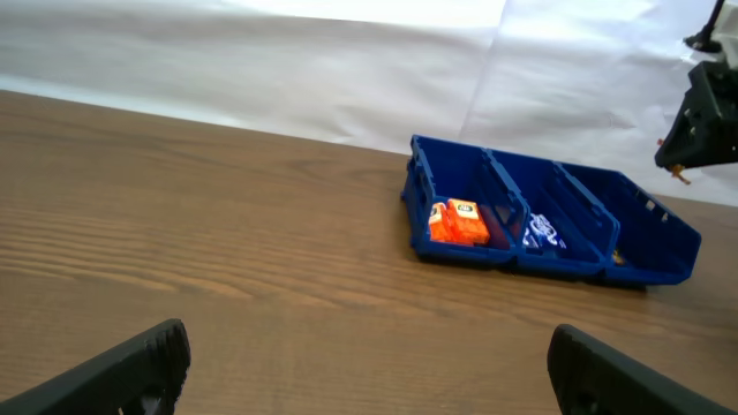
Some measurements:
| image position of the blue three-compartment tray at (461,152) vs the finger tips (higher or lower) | higher |
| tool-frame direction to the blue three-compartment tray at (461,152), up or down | down |
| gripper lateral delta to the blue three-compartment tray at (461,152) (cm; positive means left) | -11 |
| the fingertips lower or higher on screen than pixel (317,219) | lower |
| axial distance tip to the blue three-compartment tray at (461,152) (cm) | 40 |
